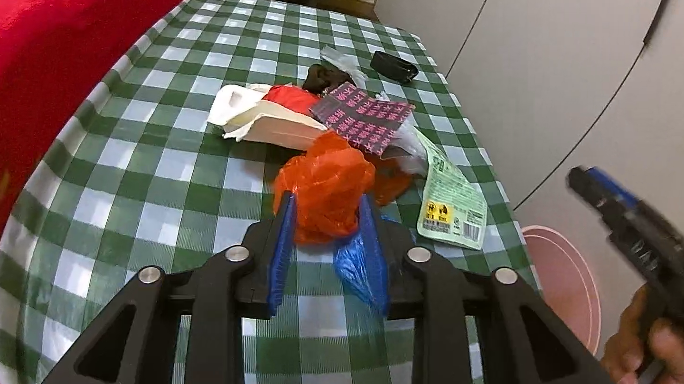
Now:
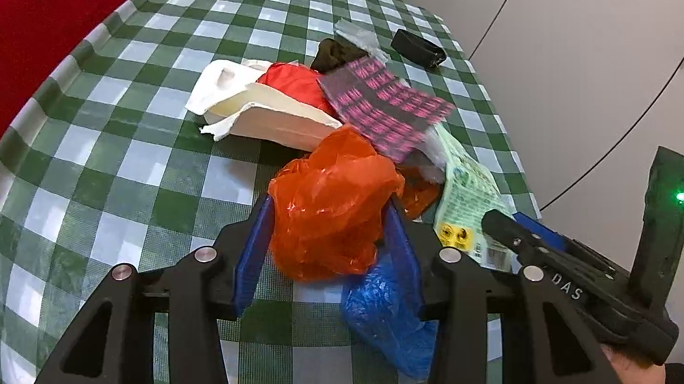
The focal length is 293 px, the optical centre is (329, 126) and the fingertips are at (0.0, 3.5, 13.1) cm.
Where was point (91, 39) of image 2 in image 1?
[118, 69]
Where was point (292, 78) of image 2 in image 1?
[289, 96]
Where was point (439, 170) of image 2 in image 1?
[417, 159]
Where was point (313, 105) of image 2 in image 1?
[306, 114]
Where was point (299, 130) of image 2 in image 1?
[297, 133]
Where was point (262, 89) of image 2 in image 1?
[268, 104]
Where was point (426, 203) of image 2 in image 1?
[400, 189]
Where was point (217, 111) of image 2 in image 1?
[235, 121]
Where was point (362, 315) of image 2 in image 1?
[350, 268]
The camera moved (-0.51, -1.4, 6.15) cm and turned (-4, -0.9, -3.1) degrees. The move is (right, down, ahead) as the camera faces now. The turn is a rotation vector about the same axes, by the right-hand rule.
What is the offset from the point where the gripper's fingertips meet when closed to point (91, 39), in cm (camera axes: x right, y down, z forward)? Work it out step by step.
Same point in image 1: (118, 69)
Lens distortion: too large to triangulate
Depth ≈ 20.0 cm
Right of the camera ≈ -22.5 cm
Down from the camera ≈ -8.3 cm
Offset = (right, down, depth) - fingertips = (-22.5, -8.3, 20.0) - (0.0, 3.5, 13.1) = (-22.5, -11.8, 6.9) cm
Between the fingers? no
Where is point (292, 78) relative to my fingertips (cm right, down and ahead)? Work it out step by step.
Same point in image 1: (289, 96)
Lens distortion: small
Without the rotation = (289, 96) rotated by (4, 0.9, 3.1) degrees = (296, 73)
Disparity in y = 73 - 78 = -5 px, too small to triangulate
Depth ≈ 20.4 cm
Right of the camera = (x - centre x) * depth / focal length = (292 - 329) * 20.4 / 293 = -2.6 cm
Down from the camera = (y - centre y) * depth / focal length = (78 - 126) * 20.4 / 293 = -3.3 cm
Offset = (right, down, depth) - fingertips = (-2.6, -3.3, 20.4) - (0.0, 3.5, 13.1) = (-2.6, -6.8, 7.3) cm
Between the fingers? no
